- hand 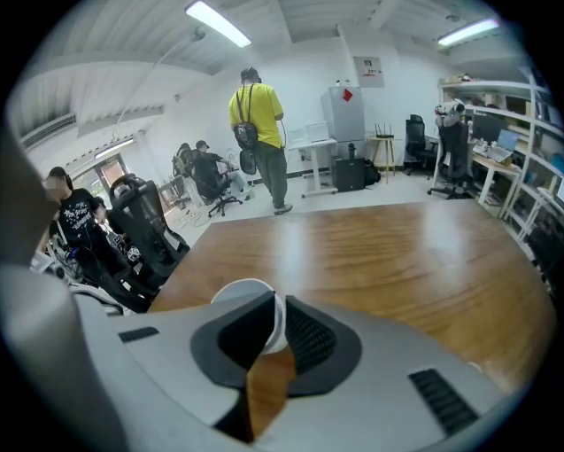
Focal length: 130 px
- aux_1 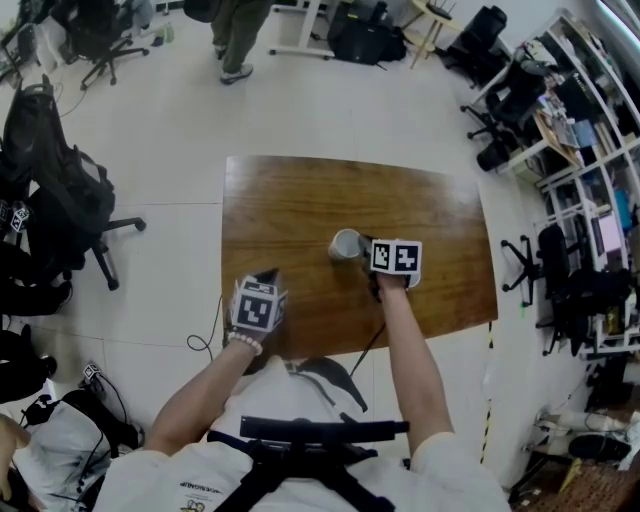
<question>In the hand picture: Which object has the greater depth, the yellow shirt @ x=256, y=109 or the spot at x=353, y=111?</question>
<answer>the spot at x=353, y=111</answer>
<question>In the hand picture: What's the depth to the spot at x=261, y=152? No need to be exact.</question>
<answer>1314 mm</answer>
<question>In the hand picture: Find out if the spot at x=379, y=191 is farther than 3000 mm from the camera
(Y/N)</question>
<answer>N</answer>
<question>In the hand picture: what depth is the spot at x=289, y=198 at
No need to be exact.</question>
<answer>2131 mm</answer>
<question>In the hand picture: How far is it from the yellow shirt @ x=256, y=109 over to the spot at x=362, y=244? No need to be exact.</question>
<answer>1449 mm</answer>
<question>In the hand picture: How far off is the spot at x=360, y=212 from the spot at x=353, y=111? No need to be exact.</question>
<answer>2208 mm</answer>
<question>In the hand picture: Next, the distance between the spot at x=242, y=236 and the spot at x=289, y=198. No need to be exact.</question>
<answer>1836 mm</answer>
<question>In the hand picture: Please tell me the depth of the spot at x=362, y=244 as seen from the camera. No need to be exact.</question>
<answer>251 mm</answer>
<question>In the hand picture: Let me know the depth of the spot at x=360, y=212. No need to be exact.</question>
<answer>331 mm</answer>
